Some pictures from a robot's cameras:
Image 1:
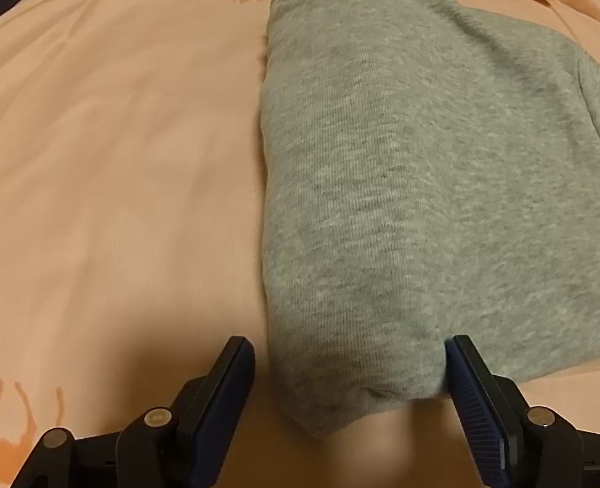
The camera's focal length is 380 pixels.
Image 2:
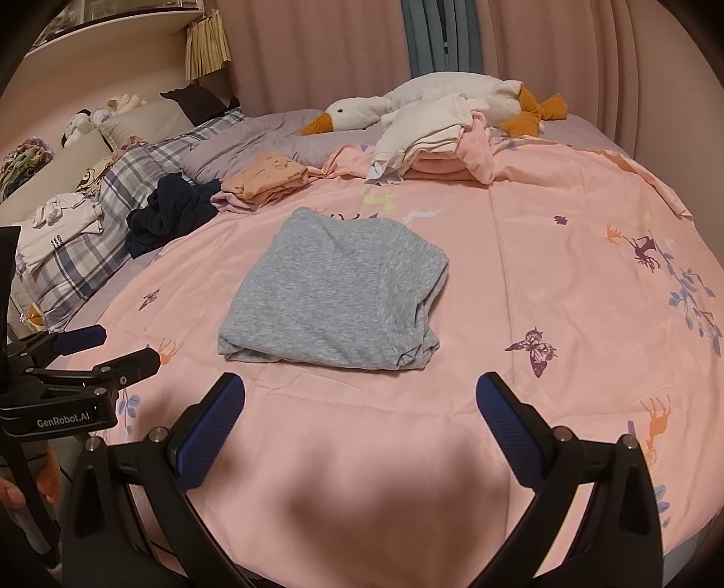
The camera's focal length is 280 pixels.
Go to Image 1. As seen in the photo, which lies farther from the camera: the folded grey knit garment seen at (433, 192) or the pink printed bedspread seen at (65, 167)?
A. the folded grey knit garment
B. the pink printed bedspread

B.

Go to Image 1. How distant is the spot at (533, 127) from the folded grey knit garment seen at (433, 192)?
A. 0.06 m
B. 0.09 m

B.

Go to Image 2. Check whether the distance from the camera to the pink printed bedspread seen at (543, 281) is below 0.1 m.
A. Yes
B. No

B.

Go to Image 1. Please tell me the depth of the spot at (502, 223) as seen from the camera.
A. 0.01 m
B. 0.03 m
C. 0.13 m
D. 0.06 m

C.

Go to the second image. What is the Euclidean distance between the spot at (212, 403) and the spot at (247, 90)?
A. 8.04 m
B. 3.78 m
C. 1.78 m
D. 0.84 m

C.

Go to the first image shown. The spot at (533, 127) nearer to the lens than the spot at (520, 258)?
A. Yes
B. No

B.

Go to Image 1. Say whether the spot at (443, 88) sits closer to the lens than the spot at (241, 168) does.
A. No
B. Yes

B.

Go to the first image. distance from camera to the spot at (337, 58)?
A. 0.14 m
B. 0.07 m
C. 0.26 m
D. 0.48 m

A.

